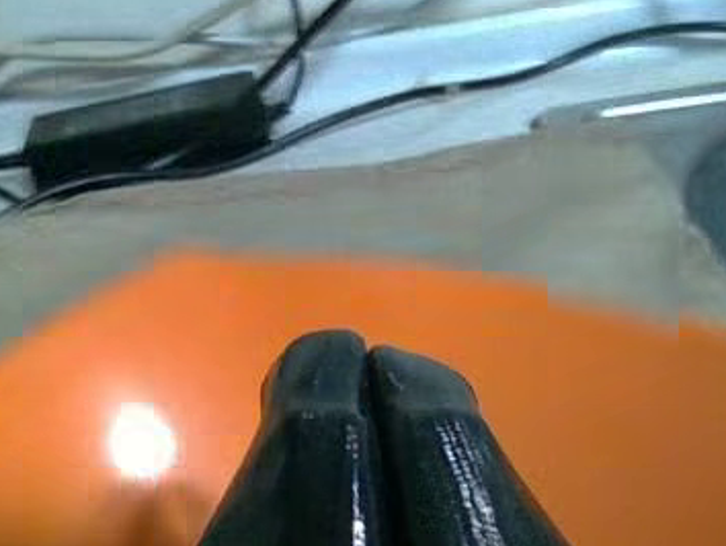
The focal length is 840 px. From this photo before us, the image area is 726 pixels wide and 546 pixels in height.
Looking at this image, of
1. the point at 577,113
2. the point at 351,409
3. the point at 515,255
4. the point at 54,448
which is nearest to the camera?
the point at 351,409

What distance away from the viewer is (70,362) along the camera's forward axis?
7.68 inches

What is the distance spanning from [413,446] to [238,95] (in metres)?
0.400

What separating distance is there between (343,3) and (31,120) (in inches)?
7.52

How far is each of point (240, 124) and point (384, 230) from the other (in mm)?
136

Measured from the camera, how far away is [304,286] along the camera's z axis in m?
0.210

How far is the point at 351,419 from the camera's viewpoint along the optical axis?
7.5 cm

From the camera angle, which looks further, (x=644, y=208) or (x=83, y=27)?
(x=83, y=27)

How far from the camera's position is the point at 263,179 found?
1.359 feet

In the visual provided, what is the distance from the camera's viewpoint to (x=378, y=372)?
87 mm

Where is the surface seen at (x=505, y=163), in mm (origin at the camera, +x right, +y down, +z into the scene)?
(64, -50, 389)

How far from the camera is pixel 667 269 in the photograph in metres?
0.301

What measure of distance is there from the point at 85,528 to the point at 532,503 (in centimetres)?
14.2

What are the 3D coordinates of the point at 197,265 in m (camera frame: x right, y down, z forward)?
(-0.043, -0.002, 0.215)

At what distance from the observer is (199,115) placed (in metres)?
0.442

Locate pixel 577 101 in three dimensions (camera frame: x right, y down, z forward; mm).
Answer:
(114, -91, 459)

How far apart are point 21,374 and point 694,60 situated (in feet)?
1.384

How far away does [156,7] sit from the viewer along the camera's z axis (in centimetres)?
46.5

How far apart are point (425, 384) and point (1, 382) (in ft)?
0.453

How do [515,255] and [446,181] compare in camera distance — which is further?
[446,181]

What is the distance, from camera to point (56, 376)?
0.630 feet

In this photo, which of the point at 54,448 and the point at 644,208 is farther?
the point at 644,208

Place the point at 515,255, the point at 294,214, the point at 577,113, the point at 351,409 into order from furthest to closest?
the point at 577,113 → the point at 294,214 → the point at 515,255 → the point at 351,409
